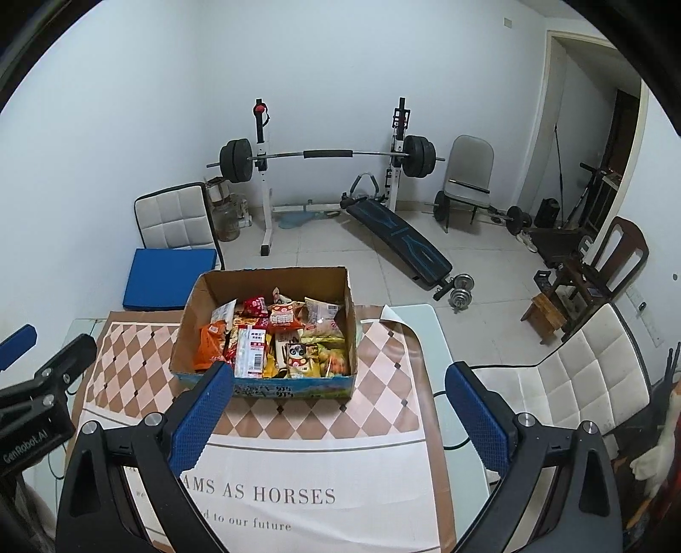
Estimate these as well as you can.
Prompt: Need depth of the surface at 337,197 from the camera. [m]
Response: ~2.320 m

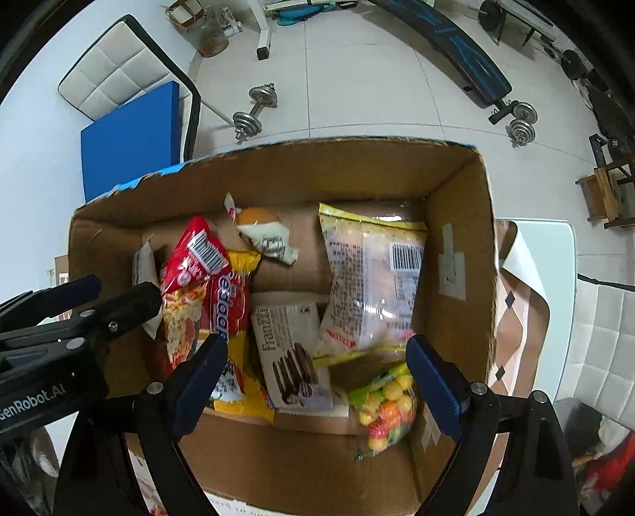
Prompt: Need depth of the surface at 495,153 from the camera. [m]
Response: ~0.837 m

